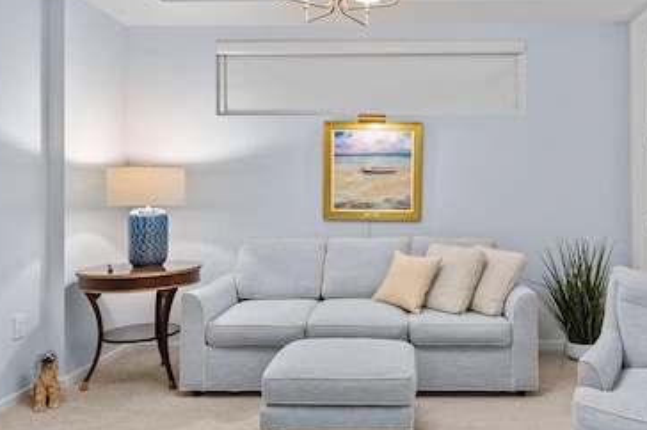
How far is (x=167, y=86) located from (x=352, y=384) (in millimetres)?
2957

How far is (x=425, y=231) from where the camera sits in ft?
14.3

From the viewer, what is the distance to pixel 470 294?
359 centimetres

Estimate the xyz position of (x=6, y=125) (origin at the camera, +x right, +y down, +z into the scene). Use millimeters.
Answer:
(-1688, -492, 3448)

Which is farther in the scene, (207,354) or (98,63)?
(98,63)

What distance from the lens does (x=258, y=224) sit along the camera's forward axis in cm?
456

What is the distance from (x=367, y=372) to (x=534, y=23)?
2.94m

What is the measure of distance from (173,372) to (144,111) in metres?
1.92

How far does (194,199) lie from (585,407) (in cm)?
330

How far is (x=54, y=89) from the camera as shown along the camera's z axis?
380cm

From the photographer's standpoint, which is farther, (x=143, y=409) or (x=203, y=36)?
(x=203, y=36)

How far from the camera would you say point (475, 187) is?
4.29 m

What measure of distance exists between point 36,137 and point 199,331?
1484 mm

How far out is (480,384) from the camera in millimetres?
3366

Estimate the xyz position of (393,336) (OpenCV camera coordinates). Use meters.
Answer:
(0.41, 0.70, 3.43)

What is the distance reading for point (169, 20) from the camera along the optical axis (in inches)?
174

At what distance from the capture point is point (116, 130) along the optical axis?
4.48 metres

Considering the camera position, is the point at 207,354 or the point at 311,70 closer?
the point at 207,354

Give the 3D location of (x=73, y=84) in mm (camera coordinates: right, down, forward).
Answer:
(-1535, -823, 3921)

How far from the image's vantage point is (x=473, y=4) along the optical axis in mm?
3800

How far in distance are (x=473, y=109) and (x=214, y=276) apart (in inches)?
90.0
